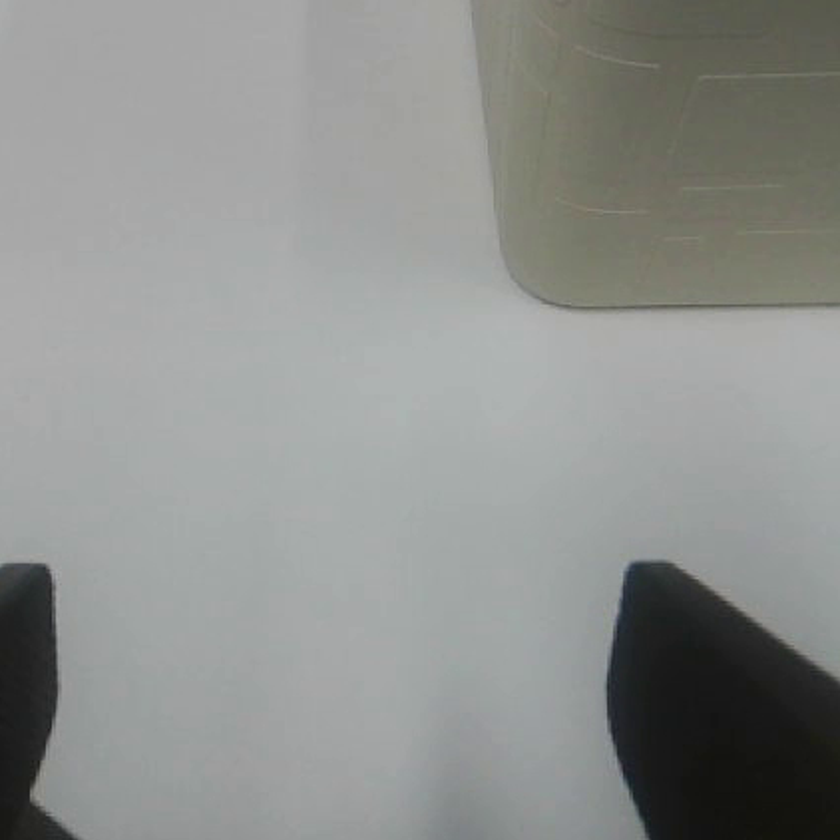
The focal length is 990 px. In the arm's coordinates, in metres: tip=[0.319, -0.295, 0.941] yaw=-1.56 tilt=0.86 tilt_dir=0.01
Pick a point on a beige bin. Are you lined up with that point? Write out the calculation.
Beige bin: pixel (731, 132)
Going straight down, the gripper lands at: (316, 810)
Offset right in the picture ~ 0.132 m
Offset up in the picture ~ 0.190 m
Picture right, in the arm's axes = (cos(yaw), sin(yaw)) = (cos(-1.56), sin(-1.56)) = (0.011, -1.000)
Picture up, in the arm's axes = (-sin(yaw), cos(yaw)) = (1.000, 0.011)
Move = offset right * picture right + offset up * picture up = 0.132 * (0.011, -1.000) + 0.190 * (1.000, 0.011) = (0.191, -0.130) m
Goal = tip + move = (0.319, -0.295) + (0.191, -0.130) = (0.510, -0.425) m
Length of the move = sqrt(0.191**2 + (-0.130)**2) = 0.231 m
Lined up (within 0.02 m)? 0.231 >= 0.02, so no
